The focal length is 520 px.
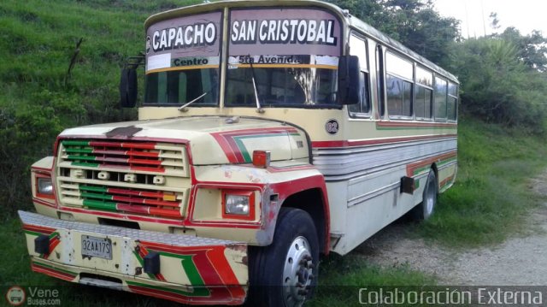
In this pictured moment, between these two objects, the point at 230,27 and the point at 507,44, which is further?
the point at 507,44

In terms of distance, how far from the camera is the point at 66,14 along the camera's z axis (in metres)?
13.3

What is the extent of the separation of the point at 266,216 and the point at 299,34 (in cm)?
203

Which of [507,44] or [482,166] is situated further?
[507,44]

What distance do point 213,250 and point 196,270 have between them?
182mm

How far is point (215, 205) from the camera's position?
11.7 ft

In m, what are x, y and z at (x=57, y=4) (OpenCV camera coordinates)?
(-6.04, -4.16, 14.45)

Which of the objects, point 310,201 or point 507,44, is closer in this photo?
point 310,201

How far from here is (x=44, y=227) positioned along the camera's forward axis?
12.6 feet

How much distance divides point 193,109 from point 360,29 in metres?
1.88

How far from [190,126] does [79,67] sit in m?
7.36

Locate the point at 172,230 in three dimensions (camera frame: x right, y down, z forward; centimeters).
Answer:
(-71, 54, 363)

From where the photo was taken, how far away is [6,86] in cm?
860

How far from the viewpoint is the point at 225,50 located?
4.89m

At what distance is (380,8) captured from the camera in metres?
21.8

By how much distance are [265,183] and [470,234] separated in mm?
5331

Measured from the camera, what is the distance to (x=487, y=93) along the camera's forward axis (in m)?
24.9

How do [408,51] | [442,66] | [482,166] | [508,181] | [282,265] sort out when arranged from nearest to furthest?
[282,265] < [408,51] < [508,181] < [482,166] < [442,66]

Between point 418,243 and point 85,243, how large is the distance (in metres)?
5.16

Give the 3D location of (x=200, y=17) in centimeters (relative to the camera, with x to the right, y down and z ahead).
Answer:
(-71, -133, 504)

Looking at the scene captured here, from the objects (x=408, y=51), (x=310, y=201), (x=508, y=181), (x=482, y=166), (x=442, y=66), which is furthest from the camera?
(x=442, y=66)

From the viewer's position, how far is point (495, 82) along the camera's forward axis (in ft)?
81.1

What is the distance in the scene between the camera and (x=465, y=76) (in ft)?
82.1
